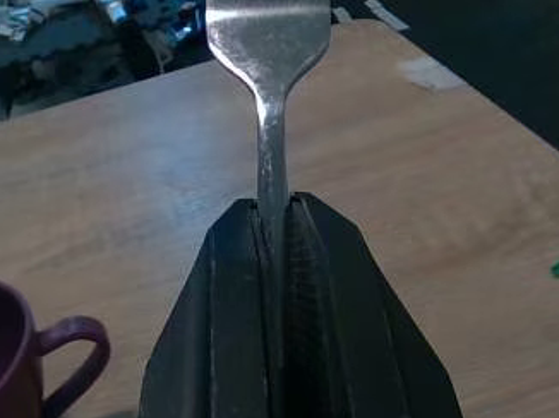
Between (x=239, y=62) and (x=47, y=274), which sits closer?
(x=239, y=62)

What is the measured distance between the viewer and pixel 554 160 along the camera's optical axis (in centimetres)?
38.5

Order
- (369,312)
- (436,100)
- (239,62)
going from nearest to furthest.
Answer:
(369,312) → (239,62) → (436,100)

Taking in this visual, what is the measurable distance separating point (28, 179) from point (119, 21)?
3.555 feet

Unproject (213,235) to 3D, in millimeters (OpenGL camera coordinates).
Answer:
(-9, -3, -92)

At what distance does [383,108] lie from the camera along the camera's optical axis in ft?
1.514

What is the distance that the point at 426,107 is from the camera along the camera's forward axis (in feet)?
1.487

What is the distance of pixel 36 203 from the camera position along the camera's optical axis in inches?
17.80

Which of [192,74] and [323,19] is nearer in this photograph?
[323,19]

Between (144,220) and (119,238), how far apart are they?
0.019 meters

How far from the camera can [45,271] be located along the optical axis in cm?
38.8

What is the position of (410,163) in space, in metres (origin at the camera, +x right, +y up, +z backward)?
(0.072, 0.026, -0.407)

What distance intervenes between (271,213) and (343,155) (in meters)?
0.328

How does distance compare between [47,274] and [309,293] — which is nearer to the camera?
[309,293]

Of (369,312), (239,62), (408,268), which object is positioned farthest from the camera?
(408,268)

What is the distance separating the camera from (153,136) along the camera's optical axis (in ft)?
1.634

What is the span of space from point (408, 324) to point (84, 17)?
1.717 meters

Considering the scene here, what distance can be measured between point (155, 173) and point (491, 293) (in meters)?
0.225

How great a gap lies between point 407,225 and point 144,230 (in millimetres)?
144

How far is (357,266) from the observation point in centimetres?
8.5

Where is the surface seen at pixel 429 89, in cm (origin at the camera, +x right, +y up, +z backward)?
(9.7, 7.9, -47.2)

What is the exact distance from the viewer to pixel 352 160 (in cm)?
42.1

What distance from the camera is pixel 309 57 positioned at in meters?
0.122
